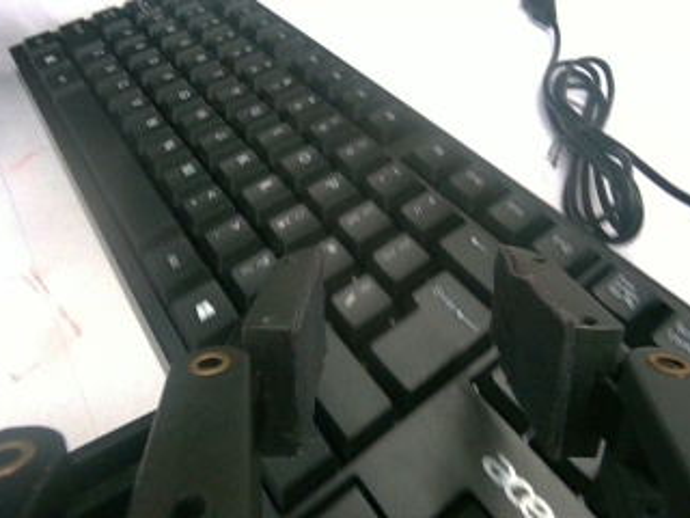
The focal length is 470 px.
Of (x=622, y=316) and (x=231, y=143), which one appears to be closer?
(x=622, y=316)

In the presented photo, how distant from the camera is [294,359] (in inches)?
2.89

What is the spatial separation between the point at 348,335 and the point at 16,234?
0.491 ft

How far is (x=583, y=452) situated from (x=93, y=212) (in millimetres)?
175

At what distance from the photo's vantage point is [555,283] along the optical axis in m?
0.081

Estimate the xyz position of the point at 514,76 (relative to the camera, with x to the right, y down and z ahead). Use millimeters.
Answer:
(88, -95, 238)

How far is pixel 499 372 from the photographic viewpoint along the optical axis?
0.399 feet

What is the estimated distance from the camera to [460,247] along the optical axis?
0.144 metres

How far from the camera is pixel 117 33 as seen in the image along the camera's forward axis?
25.1cm

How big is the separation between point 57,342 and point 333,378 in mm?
101

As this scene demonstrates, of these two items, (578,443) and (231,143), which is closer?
(578,443)

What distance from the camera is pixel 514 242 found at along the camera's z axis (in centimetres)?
14.7

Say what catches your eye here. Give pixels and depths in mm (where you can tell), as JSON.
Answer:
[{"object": "coiled cable", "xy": [591, 162]}, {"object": "keys", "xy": [236, 139], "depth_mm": 188}]

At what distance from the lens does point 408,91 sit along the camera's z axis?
0.774 feet

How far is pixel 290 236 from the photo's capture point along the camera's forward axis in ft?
0.504

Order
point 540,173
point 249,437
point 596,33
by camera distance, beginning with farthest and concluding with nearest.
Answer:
point 596,33
point 540,173
point 249,437

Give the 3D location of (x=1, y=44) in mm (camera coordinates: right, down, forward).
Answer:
(-209, -131, 295)

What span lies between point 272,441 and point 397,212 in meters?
0.097
